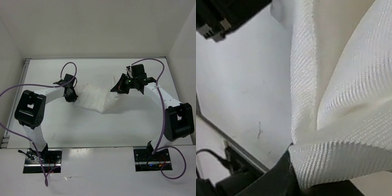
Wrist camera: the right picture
Operator: How much more distant from the viewpoint is the spot at pixel column 231, row 50 than the spot at pixel column 226, row 0 (inches)? Use a full sentence.
Robot: Along the optical axis, the spot at pixel column 231, row 50 is offset behind the spot at pixel column 226, row 0 by 8.6 inches.
Operator: Estimate depth: the spot at pixel column 342, row 191. Answer in inches. Use a full sentence.
Robot: The spot at pixel column 342, row 191 sits 3.4 inches from the camera.
Operator: is the spot at pixel column 265, row 122 behind the spot at pixel column 333, row 157 depth-wise
Robot: yes
Operator: Which of the spot at pixel column 239, row 46 and the spot at pixel column 337, row 134 is at the front, depth-wise? Use a full sentence.
Robot: Weighing the spot at pixel column 239, row 46 against the spot at pixel column 337, row 134 for camera distance, the nearer is the spot at pixel column 337, row 134.
Operator: dist the spot at pixel column 226, row 0 to the spot at pixel column 239, row 46 (inches)? Use a full sentence.
Robot: The vector from the spot at pixel column 226, row 0 to the spot at pixel column 239, row 46 has a length of 7.7 inches.
Operator: What's the as-the-crow-flies distance from the spot at pixel column 337, row 134 to the spot at pixel column 333, row 157 (inches)? Use a full sentence.
Robot: A string stretched from the spot at pixel column 337, row 134 to the spot at pixel column 333, row 157 would measure 0.3 inches.
